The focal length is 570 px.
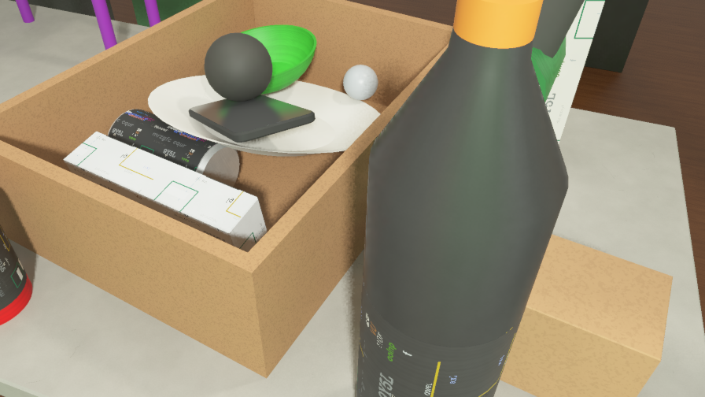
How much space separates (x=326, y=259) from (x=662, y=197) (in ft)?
1.252

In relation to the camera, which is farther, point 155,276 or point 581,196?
point 581,196

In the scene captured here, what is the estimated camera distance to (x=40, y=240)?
0.495 metres

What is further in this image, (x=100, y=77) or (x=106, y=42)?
(x=106, y=42)

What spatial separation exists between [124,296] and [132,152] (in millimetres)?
121

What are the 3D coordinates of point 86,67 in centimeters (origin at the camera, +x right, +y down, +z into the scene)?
(-25.2, -12.4, 53.7)

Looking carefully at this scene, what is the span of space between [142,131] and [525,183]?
0.434 metres

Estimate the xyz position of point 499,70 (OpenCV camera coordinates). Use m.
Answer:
(0.053, -0.047, 0.206)

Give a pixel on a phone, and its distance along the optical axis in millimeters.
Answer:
[251,117], 491 millimeters

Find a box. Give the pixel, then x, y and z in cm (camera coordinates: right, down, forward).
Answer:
(589, 325), at (15.2, 8.1, 36.3)

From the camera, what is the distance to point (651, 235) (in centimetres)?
55.7

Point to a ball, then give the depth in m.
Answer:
[238,67], 0.520 m

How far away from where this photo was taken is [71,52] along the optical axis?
81.0cm

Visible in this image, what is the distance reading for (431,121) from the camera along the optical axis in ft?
0.723

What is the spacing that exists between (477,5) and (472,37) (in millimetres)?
12

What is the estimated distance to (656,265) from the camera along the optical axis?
1.728 feet

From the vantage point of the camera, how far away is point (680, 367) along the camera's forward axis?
1.460 ft

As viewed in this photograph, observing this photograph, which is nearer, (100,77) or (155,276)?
(155,276)

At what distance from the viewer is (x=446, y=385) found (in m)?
0.295

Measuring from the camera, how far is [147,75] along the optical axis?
608mm
